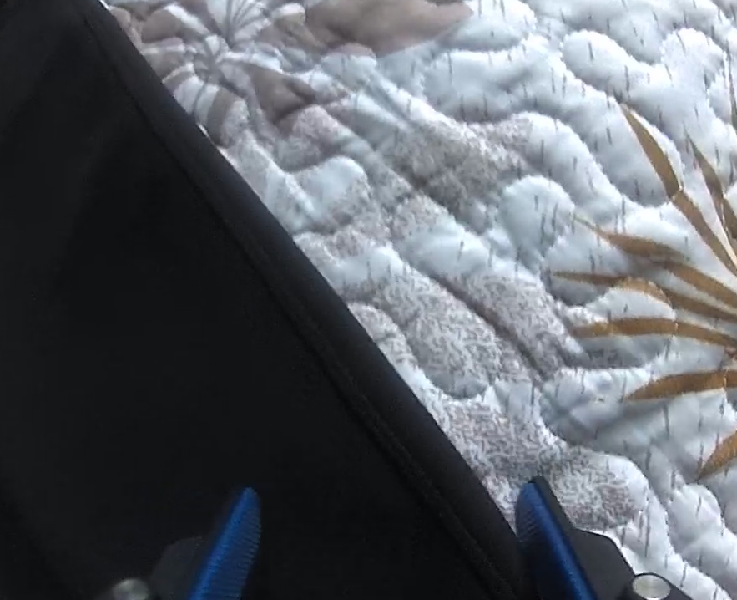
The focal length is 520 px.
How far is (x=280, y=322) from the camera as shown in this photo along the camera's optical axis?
0.421ft

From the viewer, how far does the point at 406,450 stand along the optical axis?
116 mm

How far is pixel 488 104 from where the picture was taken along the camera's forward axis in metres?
0.133

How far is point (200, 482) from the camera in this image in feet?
0.431

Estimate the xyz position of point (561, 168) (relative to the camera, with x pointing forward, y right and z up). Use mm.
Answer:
(125, 50, 35)

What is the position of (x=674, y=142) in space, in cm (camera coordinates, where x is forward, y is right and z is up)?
(11.4, 7.9, 4.4)

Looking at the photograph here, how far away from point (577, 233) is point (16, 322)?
19.1cm

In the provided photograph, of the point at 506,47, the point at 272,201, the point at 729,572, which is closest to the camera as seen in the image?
the point at 729,572

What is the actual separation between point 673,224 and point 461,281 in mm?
58

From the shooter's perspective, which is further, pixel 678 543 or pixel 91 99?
pixel 91 99

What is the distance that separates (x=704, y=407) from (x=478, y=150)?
3.54 inches

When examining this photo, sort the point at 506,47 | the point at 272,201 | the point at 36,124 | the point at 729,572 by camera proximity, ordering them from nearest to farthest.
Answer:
the point at 729,572, the point at 506,47, the point at 272,201, the point at 36,124

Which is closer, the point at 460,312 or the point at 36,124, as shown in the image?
the point at 460,312

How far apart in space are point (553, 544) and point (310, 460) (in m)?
0.063

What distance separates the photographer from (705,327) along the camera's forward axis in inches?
4.27

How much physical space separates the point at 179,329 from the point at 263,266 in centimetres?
3.1

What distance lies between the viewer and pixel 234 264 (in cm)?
13.5

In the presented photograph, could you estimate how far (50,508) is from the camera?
0.141m

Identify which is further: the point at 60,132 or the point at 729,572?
the point at 60,132

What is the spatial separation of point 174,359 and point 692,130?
155mm

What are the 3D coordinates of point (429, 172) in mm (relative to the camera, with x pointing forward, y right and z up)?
(139, 17, 35)

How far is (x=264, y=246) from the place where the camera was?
0.134 m

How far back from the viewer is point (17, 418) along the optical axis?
15.3 cm
